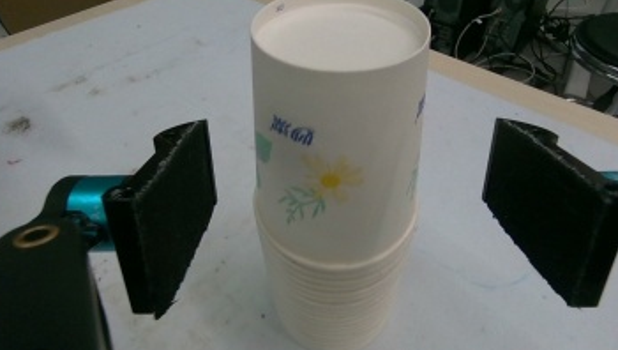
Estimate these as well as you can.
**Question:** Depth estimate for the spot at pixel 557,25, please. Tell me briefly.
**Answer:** Roughly 66.8 in from the viewpoint.

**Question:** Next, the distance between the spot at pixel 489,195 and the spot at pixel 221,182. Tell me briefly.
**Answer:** Roughly 9.4 in.

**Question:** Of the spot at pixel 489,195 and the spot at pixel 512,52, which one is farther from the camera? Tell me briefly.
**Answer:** That would be the spot at pixel 512,52.

